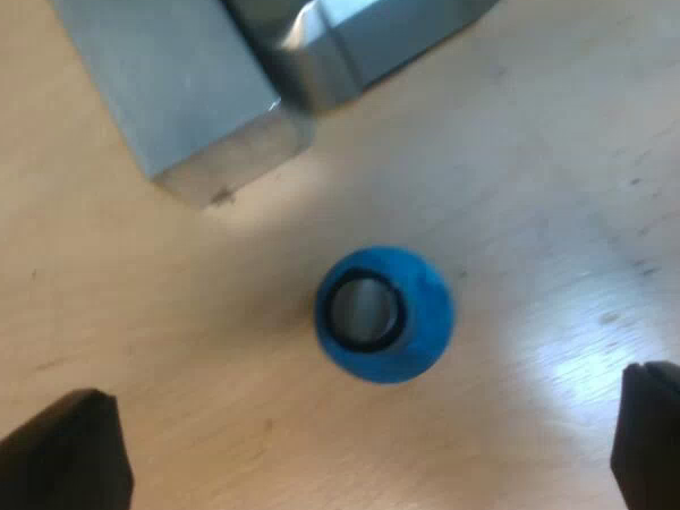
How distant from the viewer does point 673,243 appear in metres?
0.245

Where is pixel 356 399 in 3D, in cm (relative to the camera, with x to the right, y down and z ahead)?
(0.6, 5.3, 25.2)

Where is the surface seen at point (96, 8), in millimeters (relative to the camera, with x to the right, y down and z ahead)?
(-77, -78, 223)

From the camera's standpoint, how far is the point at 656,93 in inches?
10.03

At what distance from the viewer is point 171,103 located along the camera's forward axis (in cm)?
21.9

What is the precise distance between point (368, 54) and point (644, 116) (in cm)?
10.4

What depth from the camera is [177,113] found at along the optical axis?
8.63 inches

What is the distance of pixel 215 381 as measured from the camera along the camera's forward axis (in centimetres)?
26.0

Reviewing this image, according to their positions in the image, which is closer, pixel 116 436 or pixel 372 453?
pixel 116 436

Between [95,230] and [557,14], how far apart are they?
0.196m

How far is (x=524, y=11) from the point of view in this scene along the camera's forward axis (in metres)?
0.264

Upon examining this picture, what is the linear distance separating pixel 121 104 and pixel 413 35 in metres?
0.101

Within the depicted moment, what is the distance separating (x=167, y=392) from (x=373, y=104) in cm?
13.6

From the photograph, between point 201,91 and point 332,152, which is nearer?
point 201,91

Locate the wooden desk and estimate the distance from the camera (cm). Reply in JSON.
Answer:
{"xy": [200, 379], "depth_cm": 26.1}

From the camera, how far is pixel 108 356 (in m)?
0.268

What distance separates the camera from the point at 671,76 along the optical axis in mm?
255
